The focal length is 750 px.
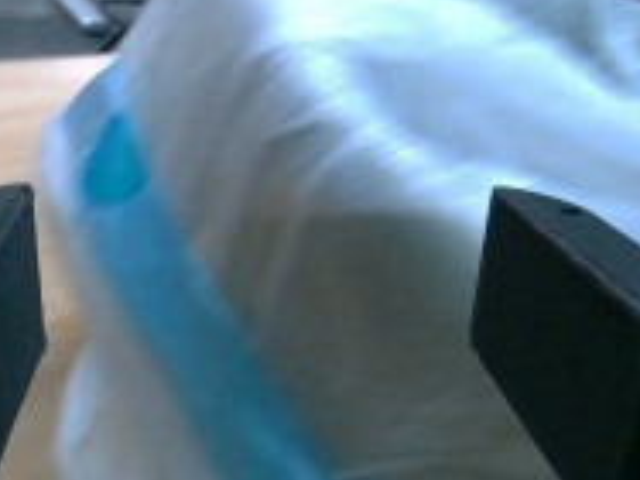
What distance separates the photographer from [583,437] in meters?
0.089

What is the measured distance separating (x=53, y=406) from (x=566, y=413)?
9.74 inches

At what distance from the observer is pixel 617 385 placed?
3.29 inches

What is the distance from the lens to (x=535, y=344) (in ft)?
0.325

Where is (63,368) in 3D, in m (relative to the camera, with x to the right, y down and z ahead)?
(-0.111, 0.055, 0.307)

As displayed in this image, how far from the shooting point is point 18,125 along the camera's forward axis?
423 mm

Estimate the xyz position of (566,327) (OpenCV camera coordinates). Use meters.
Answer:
(0.029, 0.010, 0.093)

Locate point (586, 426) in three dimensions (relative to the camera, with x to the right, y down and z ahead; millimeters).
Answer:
(30, 21, 89)

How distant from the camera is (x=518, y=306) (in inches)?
4.03

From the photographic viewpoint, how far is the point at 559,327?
3.69 inches

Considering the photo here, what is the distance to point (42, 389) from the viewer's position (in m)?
0.295

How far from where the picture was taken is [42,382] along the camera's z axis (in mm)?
298

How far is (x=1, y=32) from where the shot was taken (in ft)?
5.481
